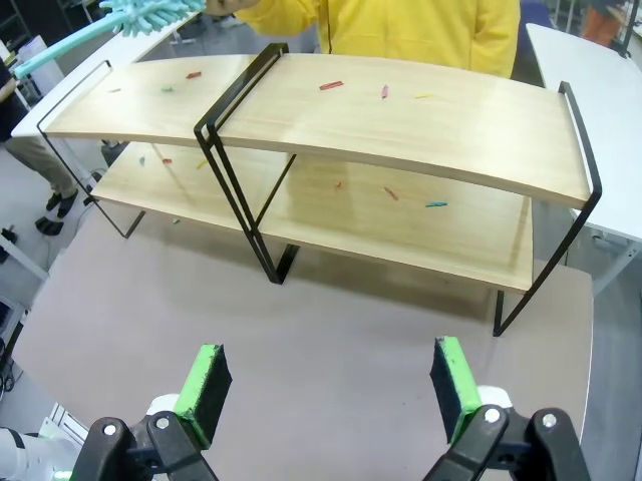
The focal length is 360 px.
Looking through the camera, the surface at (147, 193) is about 0.611 m away.
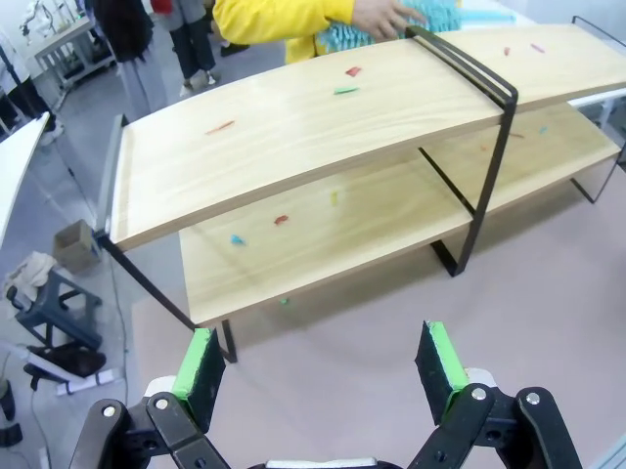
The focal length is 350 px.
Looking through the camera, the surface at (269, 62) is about 3.021 m away.
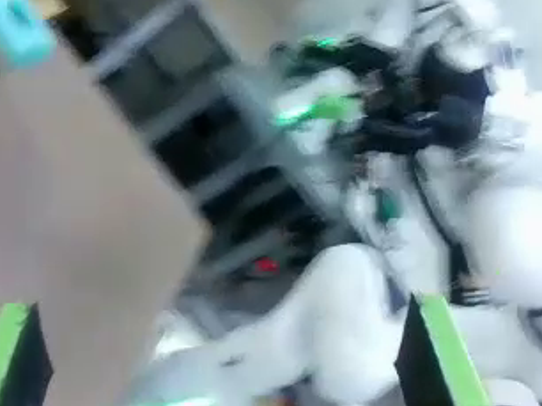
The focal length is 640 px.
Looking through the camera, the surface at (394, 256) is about 2.110 m away.
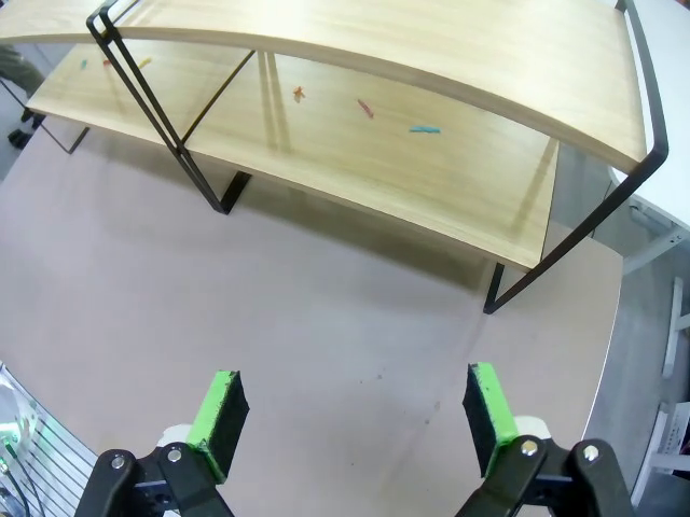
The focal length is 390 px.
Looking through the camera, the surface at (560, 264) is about 0.499 m away.
